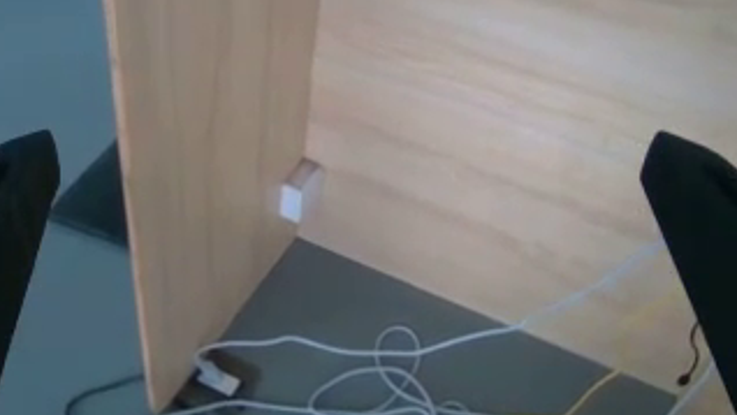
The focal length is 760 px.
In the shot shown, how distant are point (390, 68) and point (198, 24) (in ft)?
1.22

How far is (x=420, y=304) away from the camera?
1351 millimetres

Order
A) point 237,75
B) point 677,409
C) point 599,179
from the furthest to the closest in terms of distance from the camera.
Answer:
point 677,409 → point 599,179 → point 237,75

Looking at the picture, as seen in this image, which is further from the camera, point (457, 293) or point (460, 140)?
point (457, 293)

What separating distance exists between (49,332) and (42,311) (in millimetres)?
47

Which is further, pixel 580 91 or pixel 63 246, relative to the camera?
pixel 63 246

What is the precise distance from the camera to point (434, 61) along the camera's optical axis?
1.09 meters

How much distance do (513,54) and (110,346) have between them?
77.4 cm

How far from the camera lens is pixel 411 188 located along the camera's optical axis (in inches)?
49.03

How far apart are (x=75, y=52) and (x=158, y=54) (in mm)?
1088

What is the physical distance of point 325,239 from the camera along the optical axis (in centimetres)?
139.6

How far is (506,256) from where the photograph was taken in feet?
4.15

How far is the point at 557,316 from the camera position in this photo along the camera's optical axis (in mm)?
1303

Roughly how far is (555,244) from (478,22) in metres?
0.38

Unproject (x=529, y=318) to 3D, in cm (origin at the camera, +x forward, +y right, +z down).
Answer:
(133.2, 27.0, 18.9)

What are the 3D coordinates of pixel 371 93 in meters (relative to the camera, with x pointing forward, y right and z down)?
(1.157, 0.004, -0.170)

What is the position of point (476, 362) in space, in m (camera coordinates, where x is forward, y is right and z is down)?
(1.291, 0.175, 0.256)

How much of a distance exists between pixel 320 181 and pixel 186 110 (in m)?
0.46

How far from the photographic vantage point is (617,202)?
1.13 meters

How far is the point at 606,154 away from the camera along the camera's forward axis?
108.4 cm

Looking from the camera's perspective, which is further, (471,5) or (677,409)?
(677,409)

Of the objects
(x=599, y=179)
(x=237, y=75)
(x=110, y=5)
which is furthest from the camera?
(x=599, y=179)

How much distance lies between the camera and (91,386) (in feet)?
3.85
